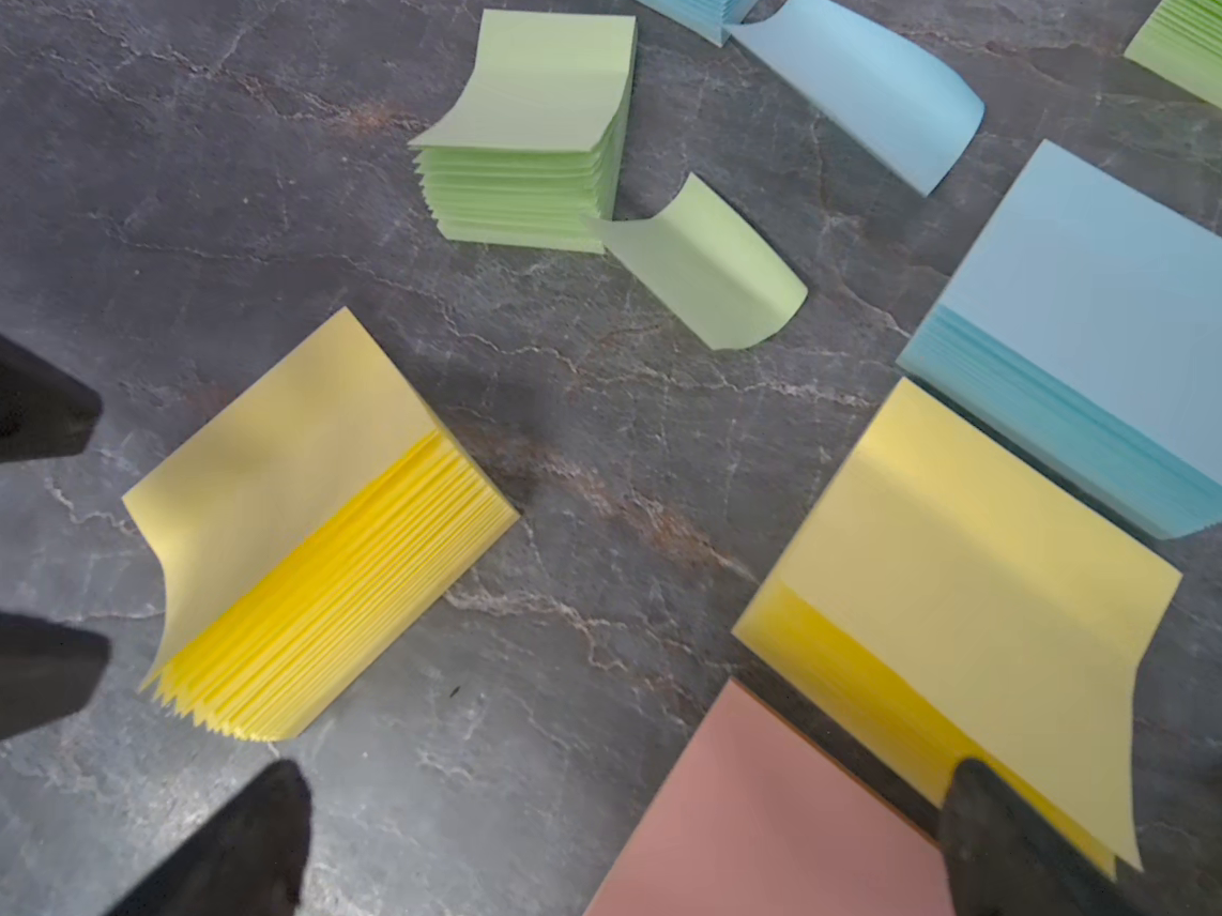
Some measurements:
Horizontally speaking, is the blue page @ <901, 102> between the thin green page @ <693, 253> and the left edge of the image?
No.
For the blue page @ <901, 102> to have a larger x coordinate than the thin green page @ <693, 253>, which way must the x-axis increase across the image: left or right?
Right.
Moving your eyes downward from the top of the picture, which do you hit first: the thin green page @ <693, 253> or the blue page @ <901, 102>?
The blue page.
